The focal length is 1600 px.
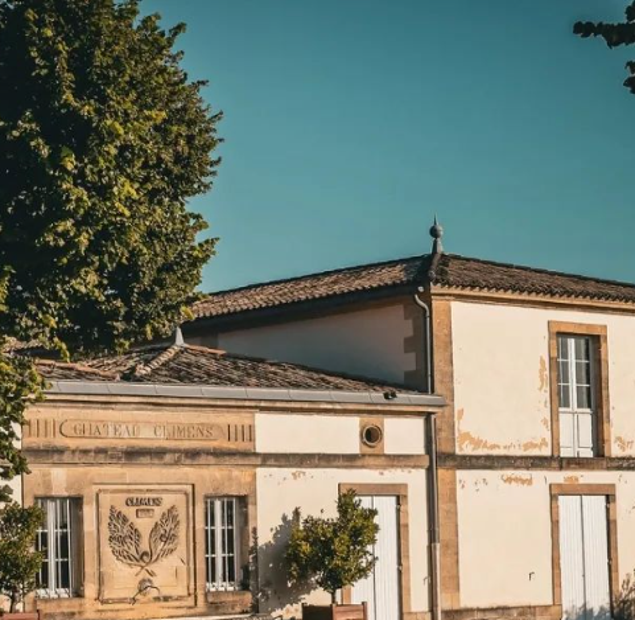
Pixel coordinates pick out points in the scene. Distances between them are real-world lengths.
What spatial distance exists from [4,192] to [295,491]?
8281 mm

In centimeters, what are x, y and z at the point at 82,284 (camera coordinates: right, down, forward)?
(-198, -21, 1345)

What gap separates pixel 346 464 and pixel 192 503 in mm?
2415

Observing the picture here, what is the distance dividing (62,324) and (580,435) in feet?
37.6

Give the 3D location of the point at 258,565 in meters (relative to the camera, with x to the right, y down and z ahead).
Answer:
(-0.74, 3.19, 19.92)

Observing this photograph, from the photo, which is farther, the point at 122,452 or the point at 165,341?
the point at 165,341

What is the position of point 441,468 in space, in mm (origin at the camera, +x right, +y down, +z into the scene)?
(1698, 2167, 21823)

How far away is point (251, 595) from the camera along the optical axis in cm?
1976

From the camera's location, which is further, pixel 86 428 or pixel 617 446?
pixel 617 446

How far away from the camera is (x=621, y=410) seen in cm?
2406

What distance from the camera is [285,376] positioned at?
21.6 metres

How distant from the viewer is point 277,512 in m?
20.2

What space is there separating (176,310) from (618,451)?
36.2ft

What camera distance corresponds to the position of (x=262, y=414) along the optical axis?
66.3 ft

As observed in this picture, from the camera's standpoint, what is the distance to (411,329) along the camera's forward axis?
2224 cm

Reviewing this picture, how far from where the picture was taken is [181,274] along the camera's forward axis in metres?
14.7

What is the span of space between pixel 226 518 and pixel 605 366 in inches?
275

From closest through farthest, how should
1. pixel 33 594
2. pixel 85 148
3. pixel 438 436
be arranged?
pixel 85 148 < pixel 33 594 < pixel 438 436

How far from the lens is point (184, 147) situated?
1474 cm

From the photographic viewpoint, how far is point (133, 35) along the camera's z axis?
14.0 m

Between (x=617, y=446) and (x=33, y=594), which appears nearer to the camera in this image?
(x=33, y=594)

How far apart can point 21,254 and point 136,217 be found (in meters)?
1.09

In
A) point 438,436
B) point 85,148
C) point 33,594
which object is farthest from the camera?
point 438,436
